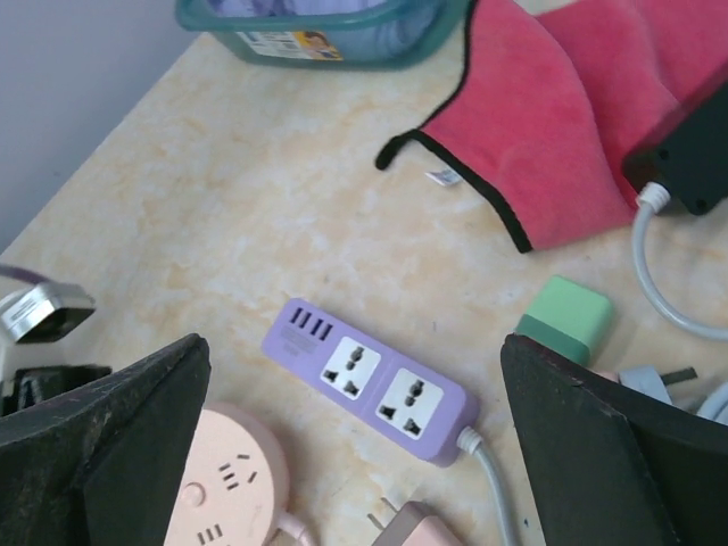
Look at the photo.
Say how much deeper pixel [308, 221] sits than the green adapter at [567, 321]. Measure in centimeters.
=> approx. 16.3 centimetres
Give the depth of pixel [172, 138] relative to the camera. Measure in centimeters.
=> approx. 61.1 centimetres
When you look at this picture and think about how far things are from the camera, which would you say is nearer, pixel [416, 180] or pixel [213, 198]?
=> pixel [416, 180]
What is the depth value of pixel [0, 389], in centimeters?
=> approx. 31.6 centimetres
